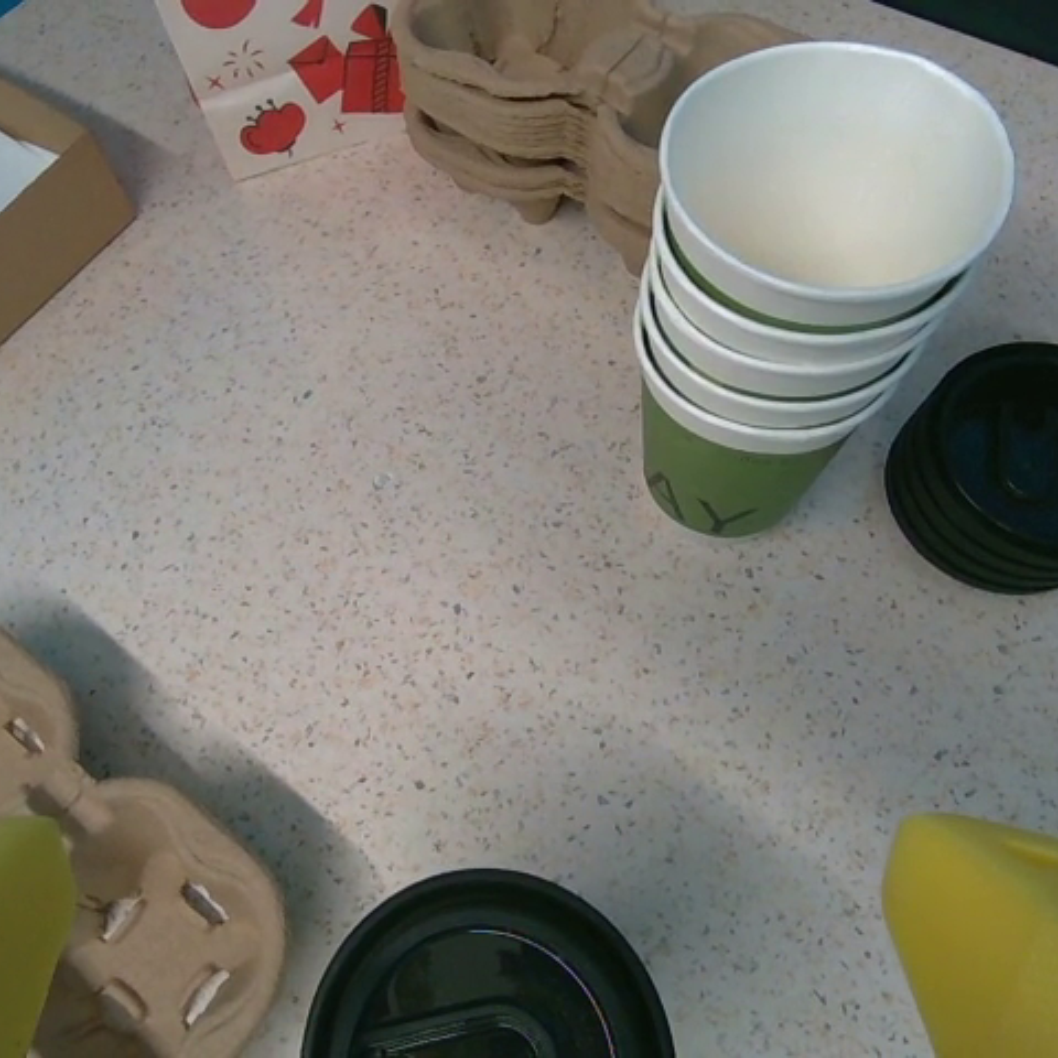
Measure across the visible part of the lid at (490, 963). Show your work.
Real size ≈ 7.5 cm
Edges: (331, 963), (640, 963)
Size in the image = 640 - 331 = 309 px
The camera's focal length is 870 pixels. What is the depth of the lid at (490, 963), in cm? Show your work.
Depth = focal length × real size / size in the image = 870 × 7.5 / 309 = 21.1 cm
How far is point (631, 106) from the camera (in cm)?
36.1
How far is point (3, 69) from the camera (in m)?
0.557
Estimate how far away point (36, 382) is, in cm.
44.3
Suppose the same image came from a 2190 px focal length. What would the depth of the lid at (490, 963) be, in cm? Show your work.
Depth = focal length × real size / size in the image = 2190 × 7.5 / 309 = 53.2 cm
